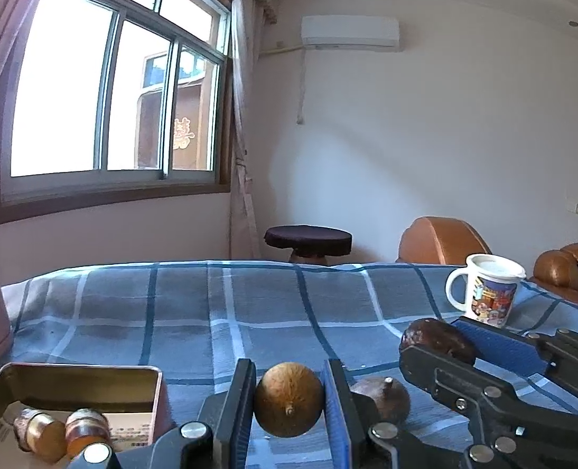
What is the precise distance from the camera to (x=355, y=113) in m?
2.48

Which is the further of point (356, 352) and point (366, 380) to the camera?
point (356, 352)

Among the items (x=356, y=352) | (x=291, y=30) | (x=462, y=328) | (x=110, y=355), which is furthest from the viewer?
(x=291, y=30)

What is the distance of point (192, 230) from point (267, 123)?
1.21m

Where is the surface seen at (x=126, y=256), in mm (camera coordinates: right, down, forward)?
(-806, 88, 1467)

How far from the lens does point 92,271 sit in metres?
0.40

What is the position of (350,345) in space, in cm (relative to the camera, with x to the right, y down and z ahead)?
(7.3, 12.9, 36.0)

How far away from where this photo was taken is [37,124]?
0.96m

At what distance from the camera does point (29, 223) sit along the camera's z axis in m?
0.91

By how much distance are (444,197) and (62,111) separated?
2552mm

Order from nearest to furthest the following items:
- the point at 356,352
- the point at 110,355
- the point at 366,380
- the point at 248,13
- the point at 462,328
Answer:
the point at 462,328
the point at 366,380
the point at 110,355
the point at 356,352
the point at 248,13

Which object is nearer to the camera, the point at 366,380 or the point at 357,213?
the point at 366,380

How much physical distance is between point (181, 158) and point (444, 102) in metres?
2.04

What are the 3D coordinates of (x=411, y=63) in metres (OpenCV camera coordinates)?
(0.989, -1.445, 2.269)

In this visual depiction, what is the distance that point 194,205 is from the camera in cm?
207.2

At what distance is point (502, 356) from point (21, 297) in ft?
1.78

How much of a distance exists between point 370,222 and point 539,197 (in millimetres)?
1517

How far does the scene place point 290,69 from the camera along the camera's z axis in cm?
256.3

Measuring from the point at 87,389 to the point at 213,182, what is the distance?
2247 millimetres

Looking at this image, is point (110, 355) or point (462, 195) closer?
point (110, 355)

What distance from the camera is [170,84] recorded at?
5.705 ft

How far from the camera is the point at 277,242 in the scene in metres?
2.22

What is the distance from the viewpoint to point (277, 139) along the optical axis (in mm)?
2689
